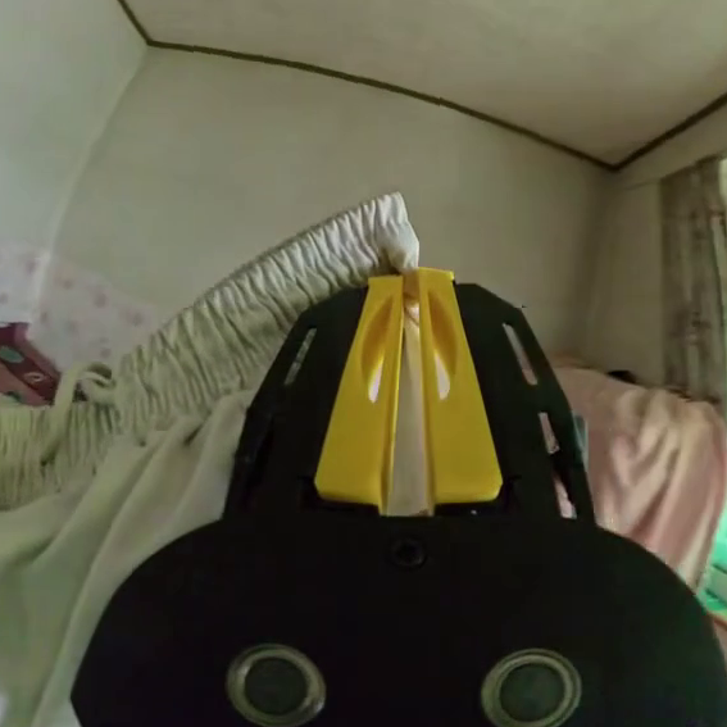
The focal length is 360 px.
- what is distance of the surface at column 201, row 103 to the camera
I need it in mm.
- 1425 millimeters
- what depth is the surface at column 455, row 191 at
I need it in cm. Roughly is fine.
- 148 centimeters
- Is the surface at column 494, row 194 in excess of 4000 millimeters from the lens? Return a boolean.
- false
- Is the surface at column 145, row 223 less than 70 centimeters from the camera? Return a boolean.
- false
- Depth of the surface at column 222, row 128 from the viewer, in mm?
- 1457 millimeters
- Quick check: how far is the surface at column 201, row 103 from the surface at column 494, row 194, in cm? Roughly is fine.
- 156 centimeters
